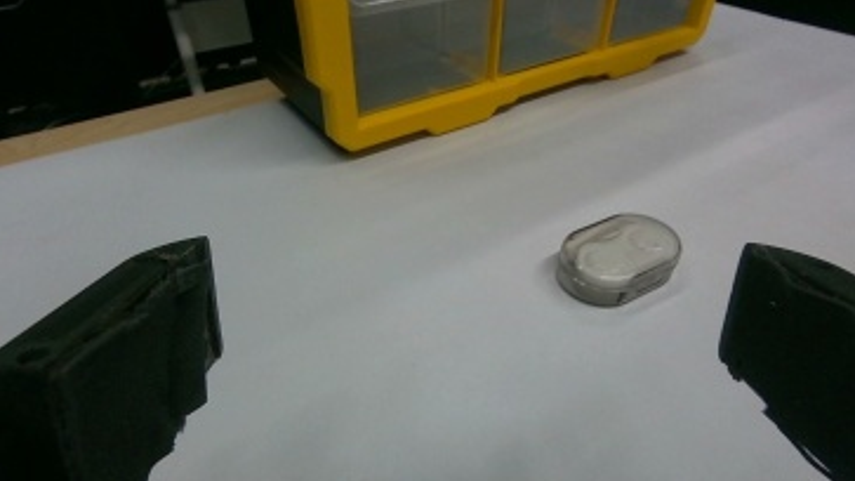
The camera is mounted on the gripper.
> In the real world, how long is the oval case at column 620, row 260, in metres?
close to 0.064 metres
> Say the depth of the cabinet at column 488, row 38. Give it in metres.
It's 0.368 metres away.
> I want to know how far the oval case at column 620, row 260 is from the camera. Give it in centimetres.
About 24.4 centimetres from the camera.
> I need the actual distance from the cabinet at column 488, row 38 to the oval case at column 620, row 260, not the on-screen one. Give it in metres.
About 0.204 metres apart.
